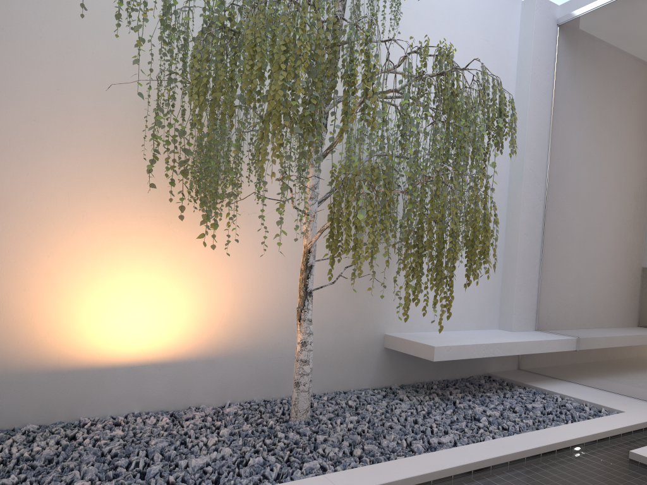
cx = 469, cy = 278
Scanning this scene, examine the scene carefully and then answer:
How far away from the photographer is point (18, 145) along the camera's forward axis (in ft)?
8.90

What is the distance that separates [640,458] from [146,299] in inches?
115

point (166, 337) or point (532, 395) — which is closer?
point (166, 337)

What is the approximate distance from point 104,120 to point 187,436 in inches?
70.8

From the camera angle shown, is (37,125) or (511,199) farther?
(511,199)

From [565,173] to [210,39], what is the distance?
309 centimetres

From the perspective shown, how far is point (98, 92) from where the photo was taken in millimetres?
2908

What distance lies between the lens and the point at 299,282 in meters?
3.13

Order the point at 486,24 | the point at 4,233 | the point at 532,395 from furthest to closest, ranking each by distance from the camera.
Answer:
the point at 486,24, the point at 532,395, the point at 4,233

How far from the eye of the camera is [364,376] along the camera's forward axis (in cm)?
401

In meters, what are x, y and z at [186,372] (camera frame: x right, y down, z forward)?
(-1.74, 0.58, 3.25)

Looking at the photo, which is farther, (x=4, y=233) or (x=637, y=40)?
(x=637, y=40)

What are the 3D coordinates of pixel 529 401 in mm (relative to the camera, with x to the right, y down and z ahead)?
(428, 895, 3849)

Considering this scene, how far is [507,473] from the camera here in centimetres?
252

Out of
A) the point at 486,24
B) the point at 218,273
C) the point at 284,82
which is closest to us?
the point at 284,82

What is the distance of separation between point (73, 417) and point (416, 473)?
2.03 metres

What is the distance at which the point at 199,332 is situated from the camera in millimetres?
3288

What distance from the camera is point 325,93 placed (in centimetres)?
308

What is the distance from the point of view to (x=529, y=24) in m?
4.69

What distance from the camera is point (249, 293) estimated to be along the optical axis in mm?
3460

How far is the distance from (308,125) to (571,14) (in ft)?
10.9

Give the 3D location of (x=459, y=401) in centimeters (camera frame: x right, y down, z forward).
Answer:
(-8, 88, 379)

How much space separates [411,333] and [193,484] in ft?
7.14
